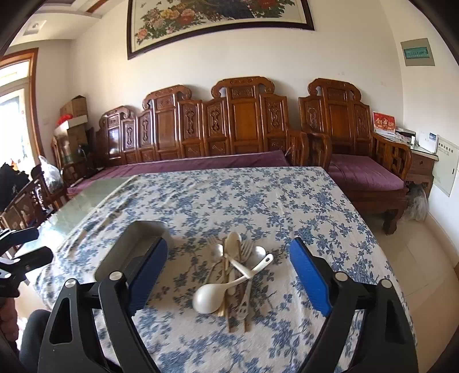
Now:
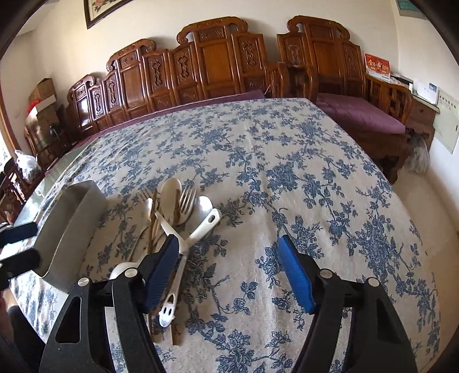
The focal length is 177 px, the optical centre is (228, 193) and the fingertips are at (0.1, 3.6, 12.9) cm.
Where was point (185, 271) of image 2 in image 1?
[251, 289]
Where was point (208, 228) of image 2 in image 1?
[265, 265]
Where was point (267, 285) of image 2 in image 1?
[297, 295]
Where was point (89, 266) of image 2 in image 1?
[165, 287]
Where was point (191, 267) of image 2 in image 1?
[253, 287]
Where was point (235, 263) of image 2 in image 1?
[279, 284]
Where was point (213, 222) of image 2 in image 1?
[268, 262]
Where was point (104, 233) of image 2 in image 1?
[176, 264]
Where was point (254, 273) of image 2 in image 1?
[290, 289]
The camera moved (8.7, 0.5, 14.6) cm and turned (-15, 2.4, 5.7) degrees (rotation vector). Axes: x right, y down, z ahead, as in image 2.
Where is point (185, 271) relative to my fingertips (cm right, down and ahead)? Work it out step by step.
In image 1: (251, 289)
Lens distortion: too large to triangulate
Estimated depth ≈ 17.8 cm
Right of the camera ≈ -4.7 cm
Down from the camera ≈ 8.6 cm
Offset = (right, down, depth) − fingertips = (-4.7, 8.6, 17.8) − (0.1, 3.6, 12.9) = (-4.8, 5.0, 4.9) cm
Is that point where the fingertips would close? no
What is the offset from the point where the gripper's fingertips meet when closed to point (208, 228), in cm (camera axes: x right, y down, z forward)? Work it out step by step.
In image 1: (265, 265)
Lens distortion: too large to triangulate
Estimated depth ≈ 19.1 cm
Right of the camera = (x − centre x) × depth ÷ focal length = (208 − 228) × 19.1 ÷ 177 = -2.2 cm
Down from the camera = (y − centre y) × depth ÷ focal length = (228 − 193) × 19.1 ÷ 177 = 3.8 cm
Offset = (right, down, depth) − fingertips = (-2.2, 3.8, 19.1) − (0.1, 3.6, 12.9) = (-2.3, 0.2, 6.2) cm
Is that point where the fingertips would close? no
